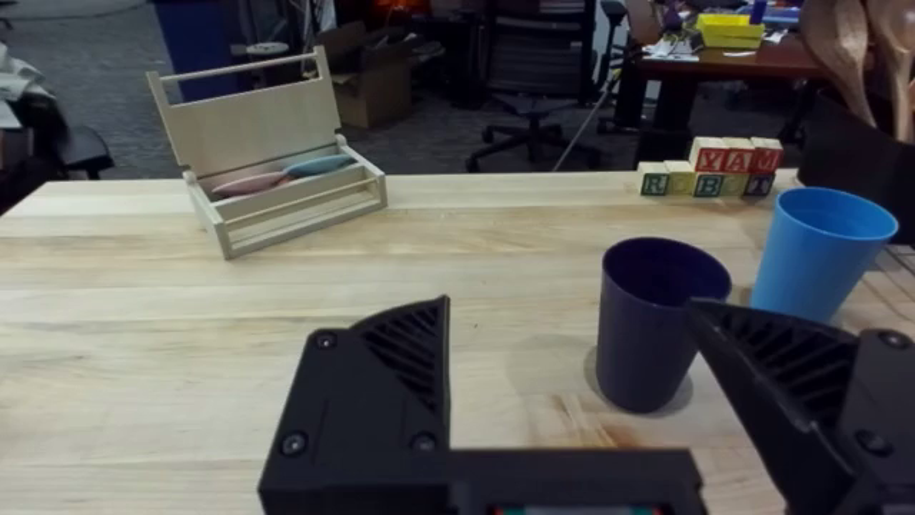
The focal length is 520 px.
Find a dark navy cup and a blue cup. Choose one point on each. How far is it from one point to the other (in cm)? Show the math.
Dark navy cup: at (662, 272), depth ≈ 35.8 cm
Blue cup: at (805, 276), depth ≈ 38.2 cm
Gap in the image plane ≈ 11.5 cm
Depth gap = 38.2 − 35.8 = 2.4 cm
Straight-line distance = √(gap in the image plane² + depth gap²) = √(11.5² + 2.4²) = 11.7 cm
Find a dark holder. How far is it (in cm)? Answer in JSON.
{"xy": [859, 163], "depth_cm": 47.3}
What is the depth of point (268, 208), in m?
0.55
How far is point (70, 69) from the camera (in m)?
3.49
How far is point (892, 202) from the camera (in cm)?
45.3
